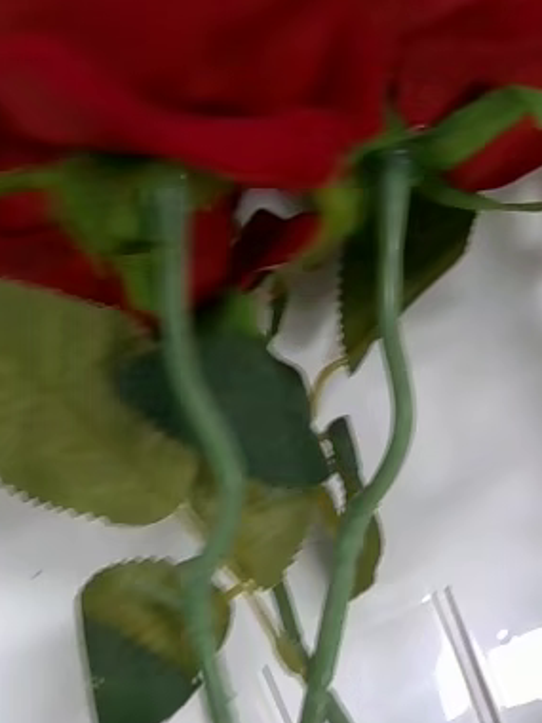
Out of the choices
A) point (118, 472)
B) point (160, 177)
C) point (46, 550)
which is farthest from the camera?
point (46, 550)

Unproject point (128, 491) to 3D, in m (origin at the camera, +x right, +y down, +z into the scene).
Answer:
(-0.030, 0.027, 0.154)

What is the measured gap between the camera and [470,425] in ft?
0.74

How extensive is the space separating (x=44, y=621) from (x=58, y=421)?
8.9cm

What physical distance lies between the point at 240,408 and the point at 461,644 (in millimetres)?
121

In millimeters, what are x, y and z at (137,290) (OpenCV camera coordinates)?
(-26, -14, 148)

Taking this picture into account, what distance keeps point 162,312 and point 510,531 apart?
0.455ft

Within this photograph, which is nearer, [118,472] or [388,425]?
[118,472]

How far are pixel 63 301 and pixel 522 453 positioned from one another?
0.15 metres

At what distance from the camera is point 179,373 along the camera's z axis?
0.490 ft

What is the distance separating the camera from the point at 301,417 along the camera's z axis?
163 millimetres

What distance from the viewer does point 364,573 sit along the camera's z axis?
0.21 meters

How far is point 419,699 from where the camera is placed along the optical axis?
0.22m

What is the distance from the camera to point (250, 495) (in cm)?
16.0

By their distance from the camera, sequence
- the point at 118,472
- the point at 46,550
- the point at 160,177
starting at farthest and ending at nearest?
the point at 46,550 → the point at 118,472 → the point at 160,177

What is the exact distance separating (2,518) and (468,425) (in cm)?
13.8

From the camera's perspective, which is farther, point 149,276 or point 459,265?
point 459,265

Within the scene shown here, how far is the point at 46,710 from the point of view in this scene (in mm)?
205

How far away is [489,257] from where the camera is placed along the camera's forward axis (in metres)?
0.23

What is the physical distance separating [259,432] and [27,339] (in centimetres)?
5.1

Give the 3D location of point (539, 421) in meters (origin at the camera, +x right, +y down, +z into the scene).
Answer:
(0.079, 0.018, 0.229)

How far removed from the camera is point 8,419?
0.14 m

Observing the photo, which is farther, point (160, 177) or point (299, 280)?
point (299, 280)
